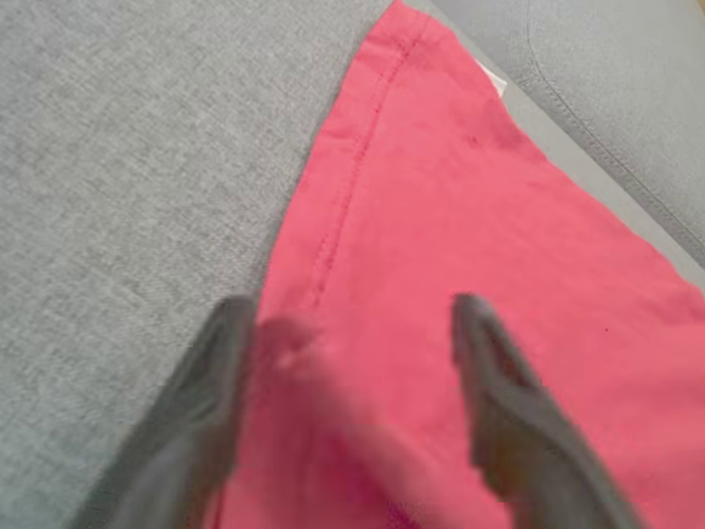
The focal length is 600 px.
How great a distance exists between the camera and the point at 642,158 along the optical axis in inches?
20.95

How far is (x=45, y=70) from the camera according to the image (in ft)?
0.444

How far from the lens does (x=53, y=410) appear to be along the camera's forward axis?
10.5cm

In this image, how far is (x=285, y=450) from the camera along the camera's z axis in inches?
5.04

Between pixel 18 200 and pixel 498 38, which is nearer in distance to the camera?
pixel 18 200

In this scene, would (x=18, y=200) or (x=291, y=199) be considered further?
(x=291, y=199)

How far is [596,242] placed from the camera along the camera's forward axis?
0.835 ft

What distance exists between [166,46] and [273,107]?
3.4 cm

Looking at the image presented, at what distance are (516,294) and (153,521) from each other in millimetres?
157

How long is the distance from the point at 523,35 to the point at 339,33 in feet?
1.222

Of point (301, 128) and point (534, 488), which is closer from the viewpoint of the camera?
point (534, 488)

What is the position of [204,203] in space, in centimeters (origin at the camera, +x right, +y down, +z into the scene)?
(-3.6, -1.5, 14.5)

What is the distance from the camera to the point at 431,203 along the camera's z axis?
0.196 meters

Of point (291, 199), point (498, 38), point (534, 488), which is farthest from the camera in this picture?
point (498, 38)

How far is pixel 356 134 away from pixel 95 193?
87 mm

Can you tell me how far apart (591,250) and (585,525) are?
0.201 m

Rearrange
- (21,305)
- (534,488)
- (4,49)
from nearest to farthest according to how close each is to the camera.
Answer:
(534,488) < (21,305) < (4,49)

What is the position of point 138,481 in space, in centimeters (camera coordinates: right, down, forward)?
(-2.5, 2.6, 6.9)

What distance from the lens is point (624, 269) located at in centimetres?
25.7

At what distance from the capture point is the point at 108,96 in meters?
0.142

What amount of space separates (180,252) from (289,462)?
53 millimetres

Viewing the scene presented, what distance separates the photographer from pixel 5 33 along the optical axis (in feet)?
0.439

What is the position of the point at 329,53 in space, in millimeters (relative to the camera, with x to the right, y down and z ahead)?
(-8, -74, 210)
